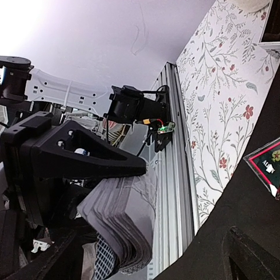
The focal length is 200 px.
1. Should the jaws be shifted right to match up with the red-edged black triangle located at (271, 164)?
Yes
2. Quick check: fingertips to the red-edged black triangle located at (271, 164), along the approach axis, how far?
About 87 mm, forward only.
